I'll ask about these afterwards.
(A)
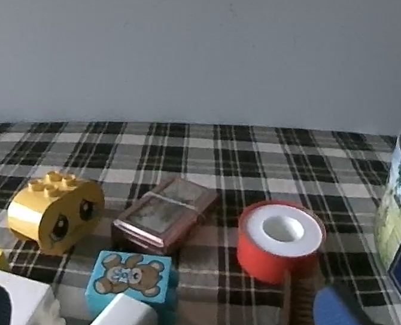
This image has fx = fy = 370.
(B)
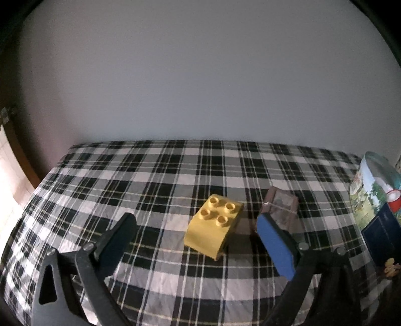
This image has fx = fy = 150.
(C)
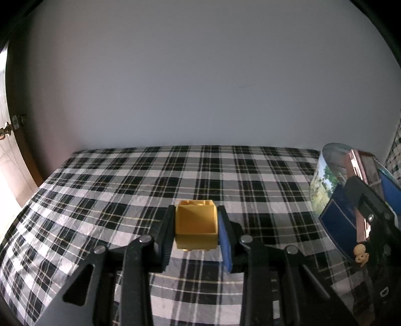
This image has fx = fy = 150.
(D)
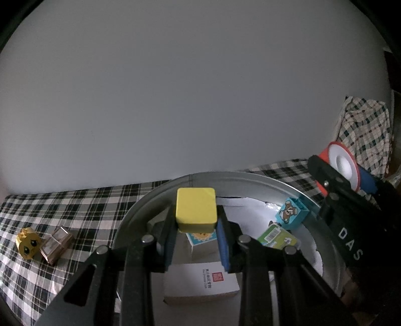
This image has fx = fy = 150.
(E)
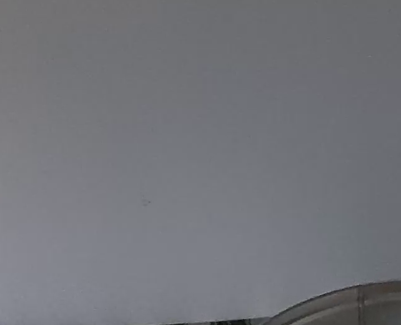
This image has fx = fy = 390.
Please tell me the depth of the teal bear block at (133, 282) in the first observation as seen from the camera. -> around 0.17 m
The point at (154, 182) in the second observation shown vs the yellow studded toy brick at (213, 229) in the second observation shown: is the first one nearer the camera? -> no
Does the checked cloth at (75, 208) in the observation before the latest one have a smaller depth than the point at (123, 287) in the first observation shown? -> no
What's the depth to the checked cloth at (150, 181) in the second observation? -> around 0.22 m
